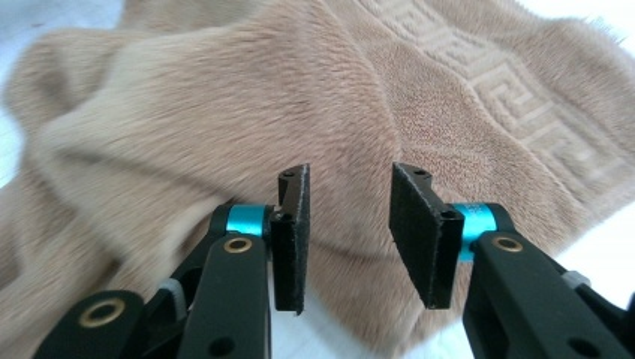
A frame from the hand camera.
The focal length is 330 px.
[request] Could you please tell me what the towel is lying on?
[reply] The towel is lying on a white surface.
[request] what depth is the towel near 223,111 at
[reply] 18.4 cm.
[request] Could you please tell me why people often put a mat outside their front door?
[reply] People often put a mat there so that they can wipe dirt off their shoes before going inside.
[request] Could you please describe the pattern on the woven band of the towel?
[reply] The band has an angular, geometric pattern resembling a Greek key.
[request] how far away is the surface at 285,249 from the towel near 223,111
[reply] 12.8 cm.
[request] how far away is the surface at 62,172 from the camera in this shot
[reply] 17.5 cm.
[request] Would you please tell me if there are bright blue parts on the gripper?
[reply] Yes, there are bright blue parts on both sides of the gripper.
